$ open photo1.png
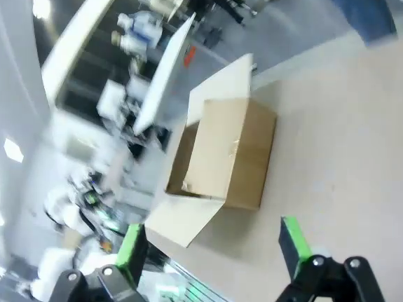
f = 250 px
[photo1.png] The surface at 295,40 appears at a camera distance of 2.0 metres.
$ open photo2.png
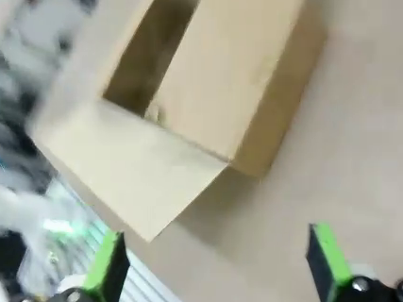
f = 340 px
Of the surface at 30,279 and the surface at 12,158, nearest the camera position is the surface at 30,279.
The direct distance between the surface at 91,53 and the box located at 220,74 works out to 0.6 metres.
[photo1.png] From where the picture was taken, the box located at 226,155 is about 0.6 metres away.
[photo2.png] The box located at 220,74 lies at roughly 0.4 metres from the camera.
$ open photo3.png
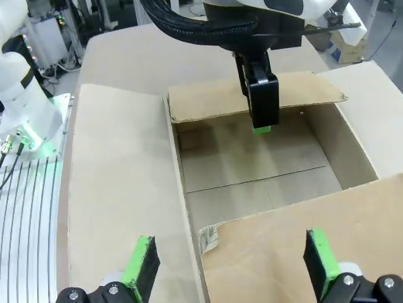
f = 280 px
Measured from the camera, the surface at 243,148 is 0.5 metres away.
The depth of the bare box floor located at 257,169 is 0.4 metres.
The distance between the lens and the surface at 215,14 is 0.2 metres.
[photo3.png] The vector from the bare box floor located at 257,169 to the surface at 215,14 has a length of 0.3 metres.
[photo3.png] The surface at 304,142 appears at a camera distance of 0.5 metres.
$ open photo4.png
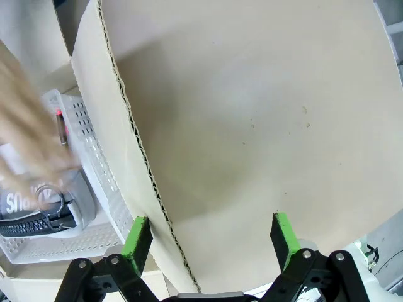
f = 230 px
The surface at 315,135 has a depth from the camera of 0.3 metres.
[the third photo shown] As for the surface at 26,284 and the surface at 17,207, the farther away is the surface at 17,207.
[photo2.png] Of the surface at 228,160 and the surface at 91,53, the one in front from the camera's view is the surface at 228,160.
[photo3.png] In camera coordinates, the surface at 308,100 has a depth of 0.3 metres.
